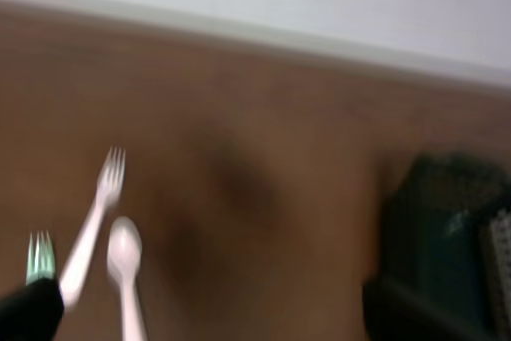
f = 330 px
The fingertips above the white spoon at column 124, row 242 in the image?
No
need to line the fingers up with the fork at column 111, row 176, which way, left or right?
Left
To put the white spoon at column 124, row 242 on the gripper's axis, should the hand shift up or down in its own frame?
Down
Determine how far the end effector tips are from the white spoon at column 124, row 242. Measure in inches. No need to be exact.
~10 inches
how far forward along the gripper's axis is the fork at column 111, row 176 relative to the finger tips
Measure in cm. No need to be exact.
~26 centimeters
